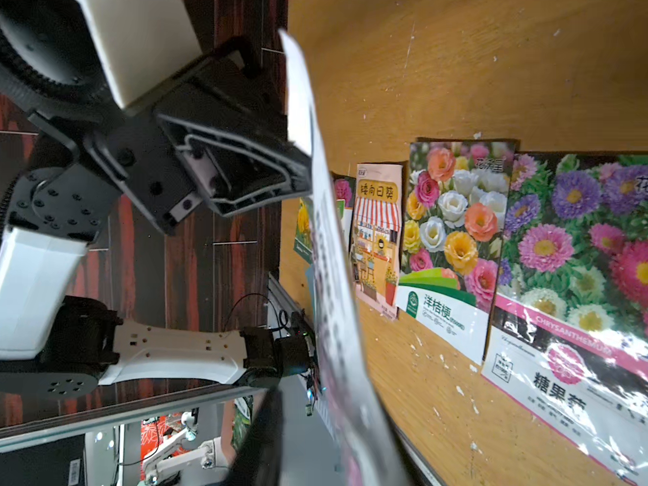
<question>Looking at the seed packet @ 460,172, would the chrysanthemum packet @ 616,225 have to come closer to the camera or go farther from it to end up there?</question>
<answer>farther</answer>
<question>Is the seed packet @ 460,172 to the left or right of the chrysanthemum packet @ 616,225 in the image?</question>
<answer>left</answer>
